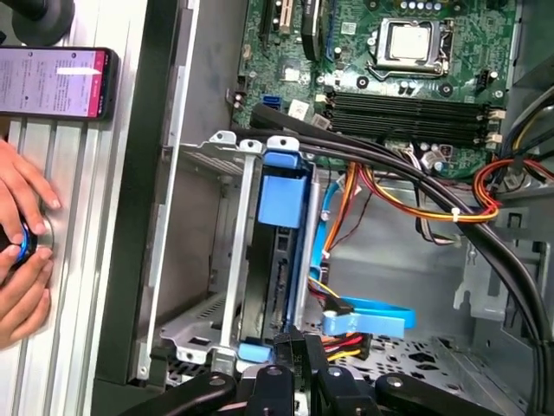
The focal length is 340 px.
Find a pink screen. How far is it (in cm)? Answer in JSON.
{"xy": [56, 82], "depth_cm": 37.7}
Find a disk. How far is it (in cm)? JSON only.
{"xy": [275, 269], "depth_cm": 19.0}
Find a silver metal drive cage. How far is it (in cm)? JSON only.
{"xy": [238, 251], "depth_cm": 19.2}
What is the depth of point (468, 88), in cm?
30.7
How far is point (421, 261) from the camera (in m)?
0.325
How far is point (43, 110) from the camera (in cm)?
38.0
